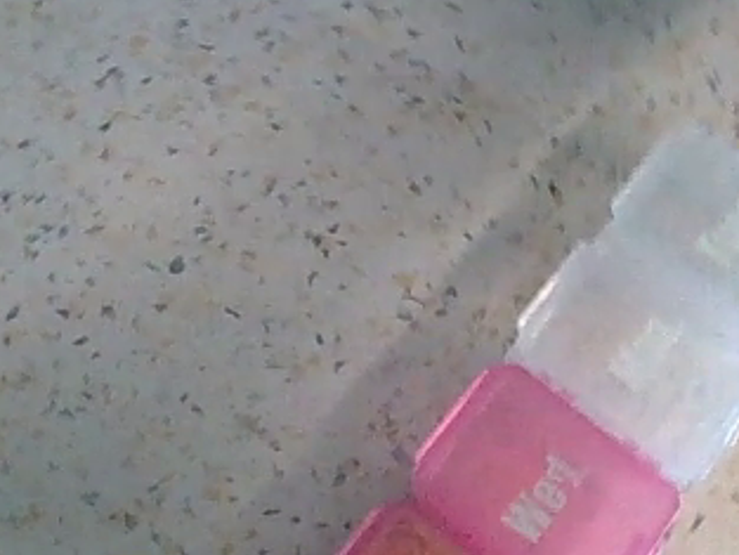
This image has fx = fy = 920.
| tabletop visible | YES |
